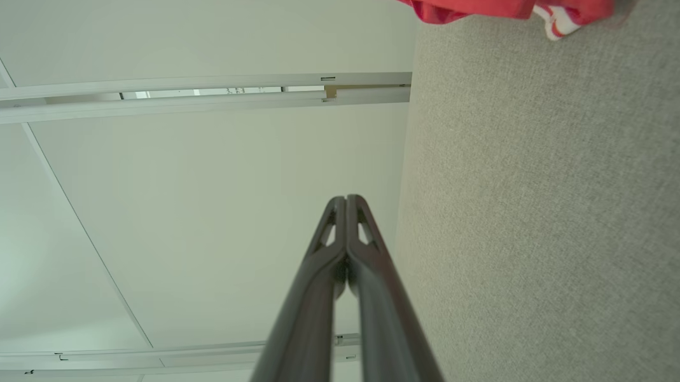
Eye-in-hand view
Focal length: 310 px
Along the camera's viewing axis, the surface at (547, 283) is 19.7 cm out.
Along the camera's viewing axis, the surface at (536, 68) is 18.5 cm out.
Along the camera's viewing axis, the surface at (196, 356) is 110.5 cm out.
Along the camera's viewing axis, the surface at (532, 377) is 22.1 cm out.
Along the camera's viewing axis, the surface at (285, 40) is 62.7 cm out.
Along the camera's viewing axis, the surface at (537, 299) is 20.8 cm out.
